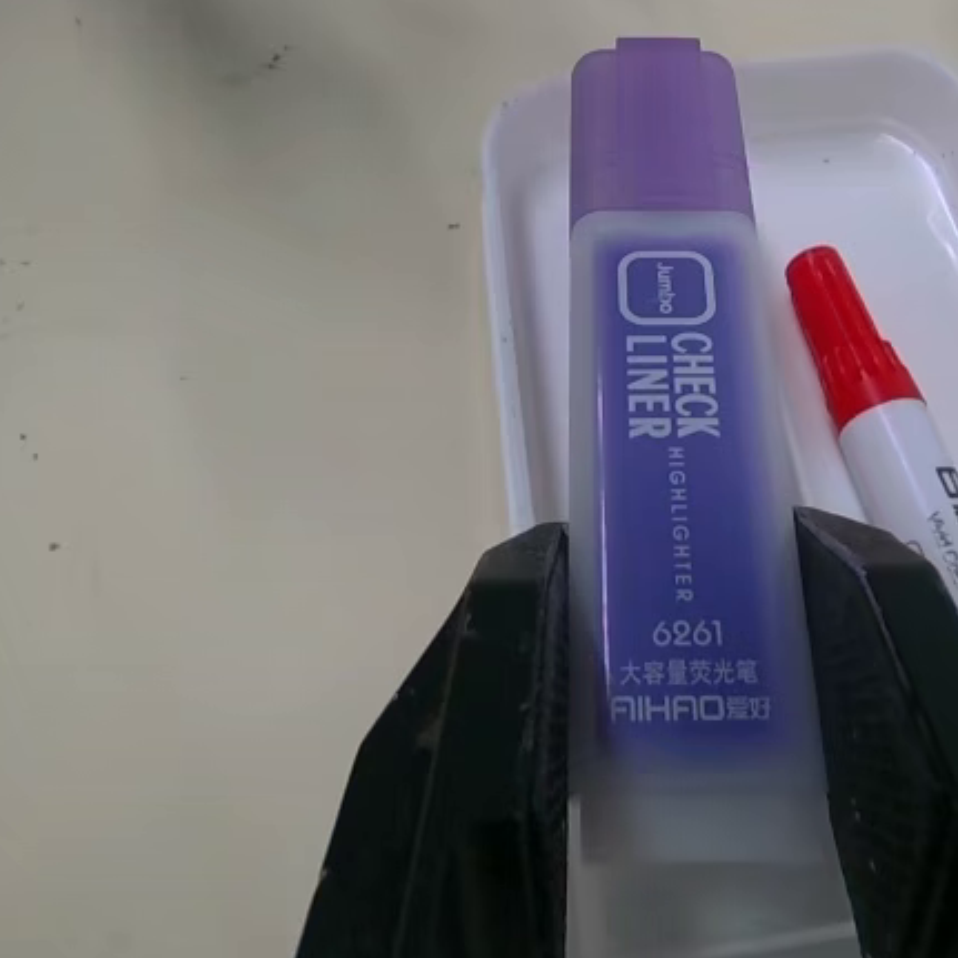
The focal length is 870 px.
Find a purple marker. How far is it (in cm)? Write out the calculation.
Position in the image: (683, 552)
Edge pixels: (571, 452), (776, 448)
Size in pixels = √((776 − 571)² + (452 − 448)²) = 205 px
Real size ≈ 2.3 cm
Depth = focal length × real size / size in pixels = 870 × 2.3 / 205 = 9.8 cm
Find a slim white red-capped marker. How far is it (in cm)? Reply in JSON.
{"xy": [905, 476], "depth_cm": 12.8}
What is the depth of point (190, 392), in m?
0.146
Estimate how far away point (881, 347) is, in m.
0.138
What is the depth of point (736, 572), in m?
0.089
